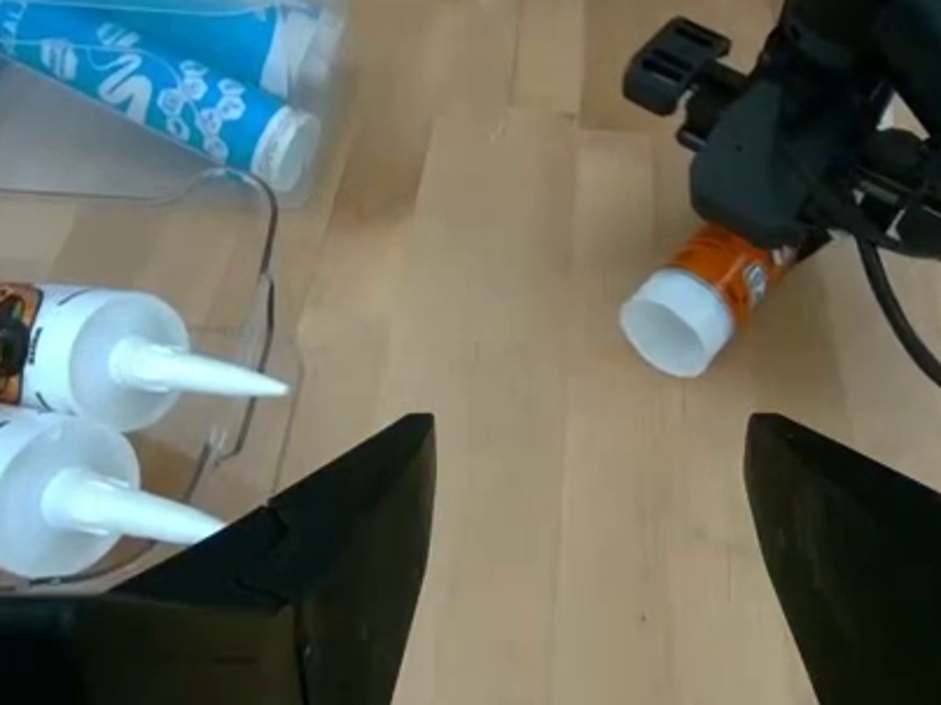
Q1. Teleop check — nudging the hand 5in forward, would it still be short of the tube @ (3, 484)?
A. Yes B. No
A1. B.

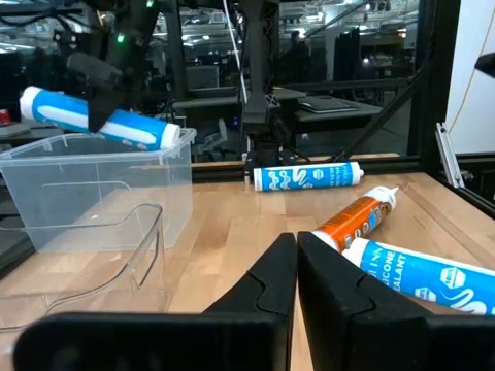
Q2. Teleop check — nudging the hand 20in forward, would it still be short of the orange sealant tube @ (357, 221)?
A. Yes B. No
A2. B.

